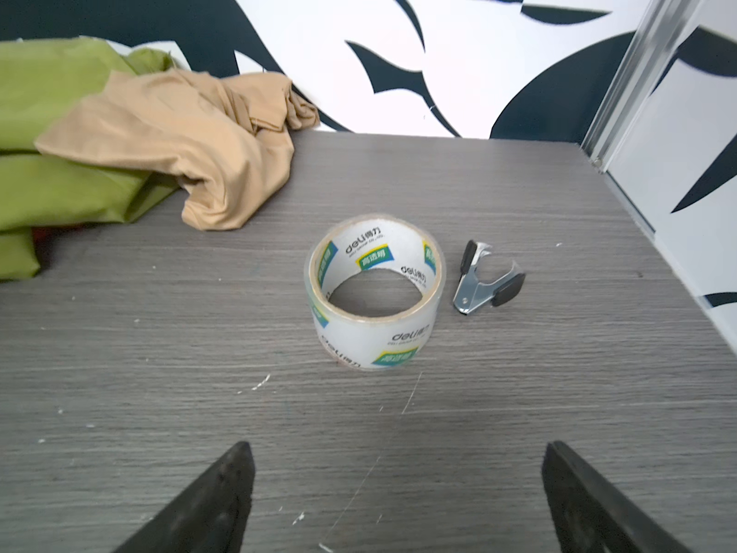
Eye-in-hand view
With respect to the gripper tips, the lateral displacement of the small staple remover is 0.052 m right.
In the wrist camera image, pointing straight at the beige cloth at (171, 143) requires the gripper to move up.
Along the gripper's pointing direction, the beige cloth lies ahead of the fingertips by 0.194 m.
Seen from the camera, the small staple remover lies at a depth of 0.227 m.
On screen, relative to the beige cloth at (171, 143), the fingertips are lower.
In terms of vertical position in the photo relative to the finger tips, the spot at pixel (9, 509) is further down.
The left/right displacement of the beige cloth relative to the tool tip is 0.173 m left.
